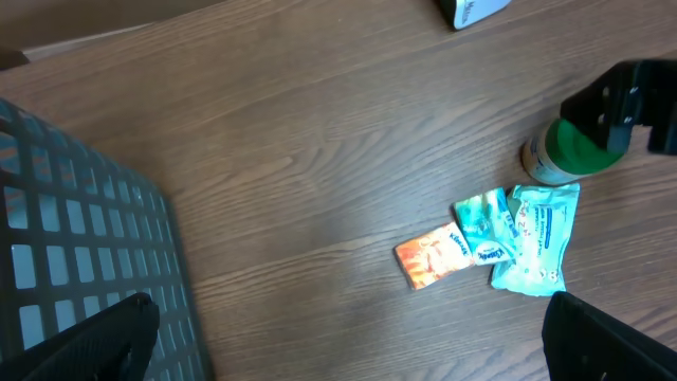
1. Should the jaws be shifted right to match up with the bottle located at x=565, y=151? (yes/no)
yes
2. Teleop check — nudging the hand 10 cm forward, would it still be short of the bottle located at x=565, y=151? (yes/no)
yes
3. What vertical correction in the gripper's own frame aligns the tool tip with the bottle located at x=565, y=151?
down 3.7 cm
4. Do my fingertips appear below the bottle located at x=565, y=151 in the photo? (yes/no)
yes
